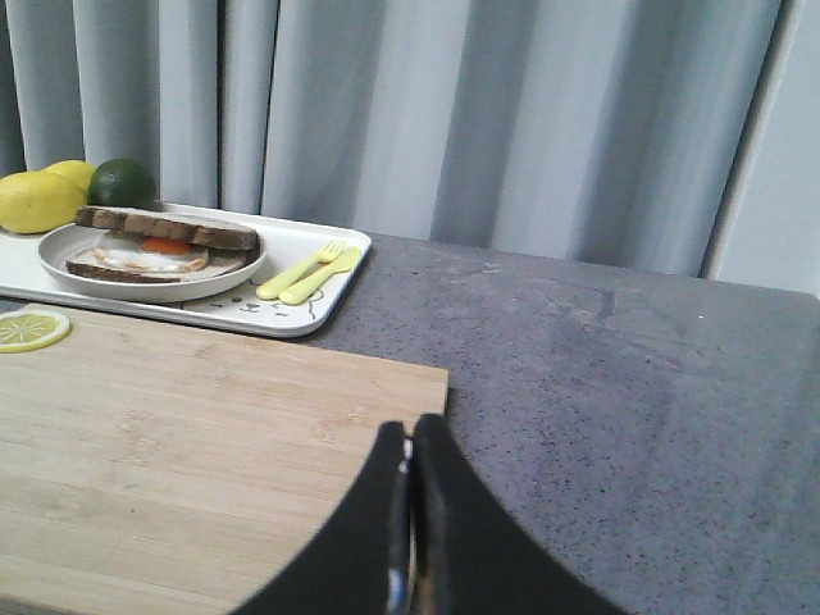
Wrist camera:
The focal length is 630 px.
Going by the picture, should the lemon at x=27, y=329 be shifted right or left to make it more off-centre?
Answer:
left
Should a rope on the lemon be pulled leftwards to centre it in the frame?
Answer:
no
